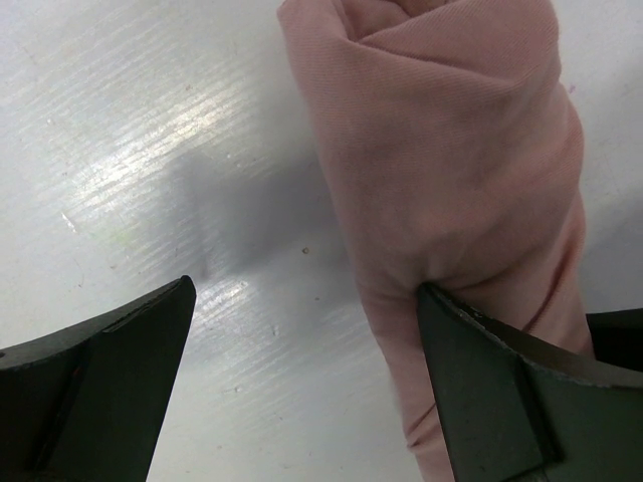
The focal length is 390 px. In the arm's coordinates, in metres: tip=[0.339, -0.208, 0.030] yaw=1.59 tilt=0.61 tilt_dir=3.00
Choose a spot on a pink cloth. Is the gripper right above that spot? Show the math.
Pink cloth: pixel (447, 126)
Going straight down, the gripper lands at: (301, 272)
Gap right in the image: about 0.039 m
Gap up in the image: about 0.060 m
Image right, in the arm's axes = (cos(yaw), sin(yaw)) = (cos(1.59), sin(1.59)) = (-0.019, 1.000)
Image up, in the arm's axes = (-sin(yaw), cos(yaw)) = (-1.000, -0.019)
Move = gap right * image right + gap up * image up = 0.039 * (-0.019, 1.000) + 0.060 * (-1.000, -0.019) = (-0.061, 0.038) m
Goal = tip + move = (0.339, -0.208) + (-0.061, 0.038) = (0.278, -0.170) m
Distance to move = sqrt((-0.061)^2 + 0.038^2) = 0.072 m
Lined up (within 0.02 m)? 0.072 >= 0.02, so no
